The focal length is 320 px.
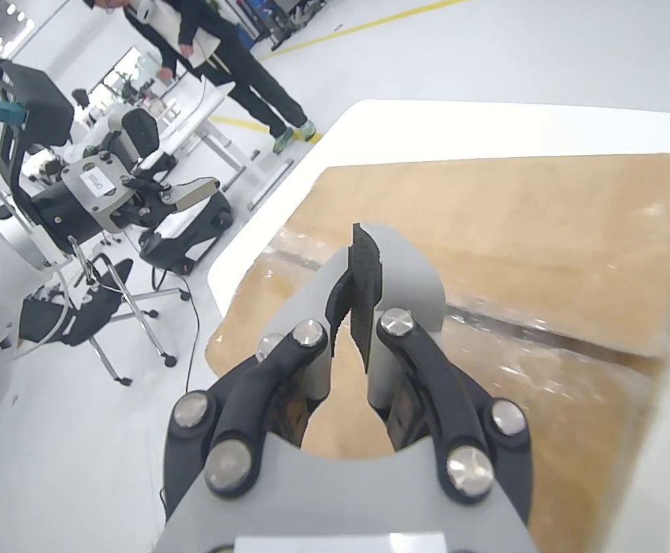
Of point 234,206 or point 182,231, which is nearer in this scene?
point 182,231

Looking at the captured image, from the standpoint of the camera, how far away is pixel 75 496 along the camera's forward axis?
177.9cm

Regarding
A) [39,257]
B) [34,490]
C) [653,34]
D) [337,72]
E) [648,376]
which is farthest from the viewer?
[337,72]

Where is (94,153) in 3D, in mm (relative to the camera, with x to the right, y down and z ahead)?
(-238, -120, 310)

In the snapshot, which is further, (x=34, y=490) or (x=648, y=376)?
(x=34, y=490)

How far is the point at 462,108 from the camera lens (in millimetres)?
510

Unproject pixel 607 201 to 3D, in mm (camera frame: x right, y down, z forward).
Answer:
(143, -38, 151)

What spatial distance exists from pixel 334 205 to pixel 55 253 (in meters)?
0.25

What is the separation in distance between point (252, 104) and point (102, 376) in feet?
7.01

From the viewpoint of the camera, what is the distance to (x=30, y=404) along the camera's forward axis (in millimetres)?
2771

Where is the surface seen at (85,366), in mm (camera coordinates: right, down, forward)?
(-1887, 676, 2508)

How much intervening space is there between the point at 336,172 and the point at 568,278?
0.25 meters

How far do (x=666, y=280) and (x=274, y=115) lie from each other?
8.342 feet

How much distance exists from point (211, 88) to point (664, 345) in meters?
2.60

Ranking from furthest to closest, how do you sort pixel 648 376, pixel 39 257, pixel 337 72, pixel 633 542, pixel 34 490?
pixel 337 72, pixel 34 490, pixel 39 257, pixel 633 542, pixel 648 376

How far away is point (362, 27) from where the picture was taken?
2.81 meters

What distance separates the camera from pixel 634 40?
1.02 metres

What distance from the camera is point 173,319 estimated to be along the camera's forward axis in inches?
84.82

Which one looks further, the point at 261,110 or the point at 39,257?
the point at 261,110

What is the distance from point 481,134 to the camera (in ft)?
1.49

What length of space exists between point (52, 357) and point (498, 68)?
415.0 centimetres

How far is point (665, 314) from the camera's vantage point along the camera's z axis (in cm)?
11.7

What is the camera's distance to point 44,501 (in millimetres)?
1942
